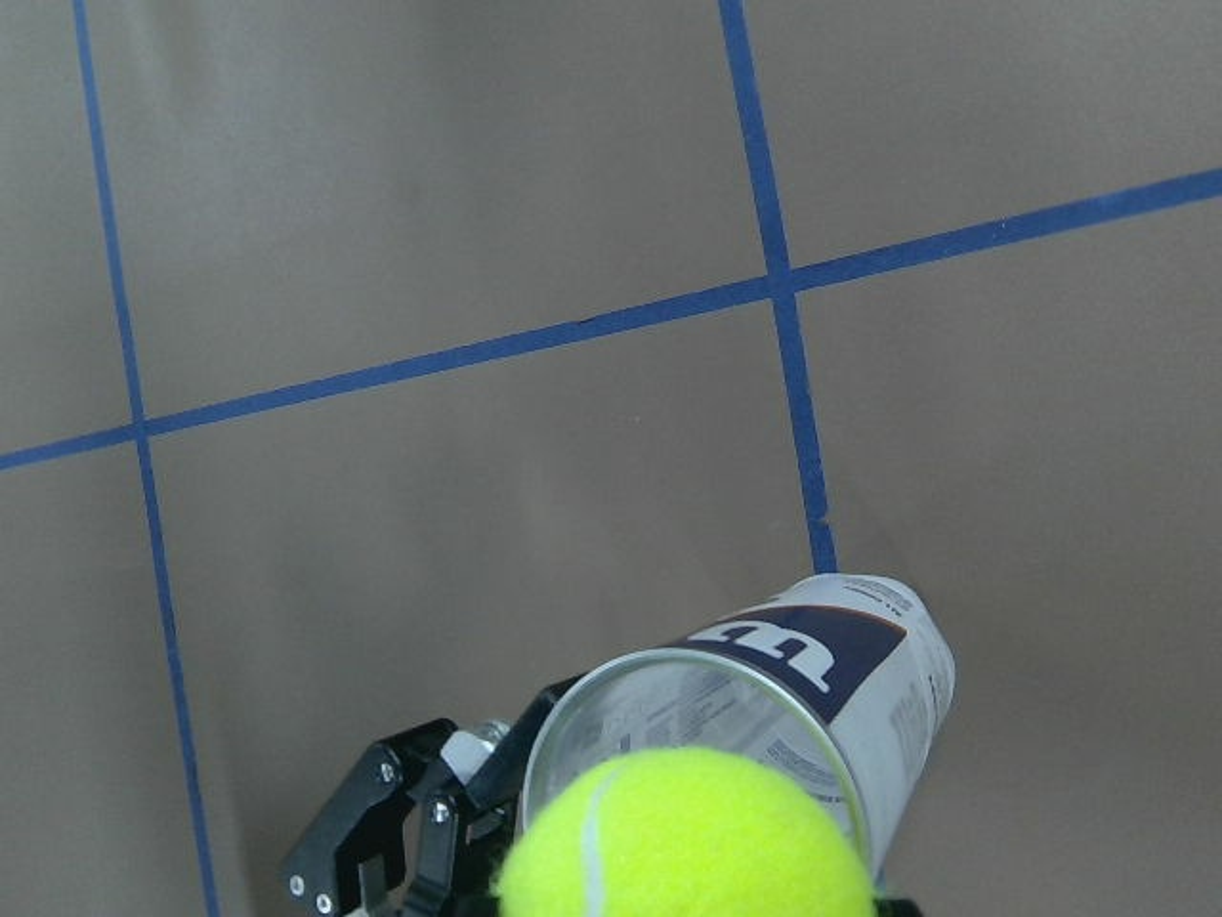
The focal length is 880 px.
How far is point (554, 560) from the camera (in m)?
0.432
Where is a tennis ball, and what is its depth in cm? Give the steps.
Location: (669, 831)
Edge pixels: (526, 831), (839, 831)
Size in pixels = 839 − 526 = 313 px
Actual size ≈ 5.1 cm
Depth = focal length × actual size / size in pixels = 880 × 5.1 / 313 = 14.3 cm
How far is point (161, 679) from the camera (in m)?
0.546
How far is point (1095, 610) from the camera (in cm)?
34.0
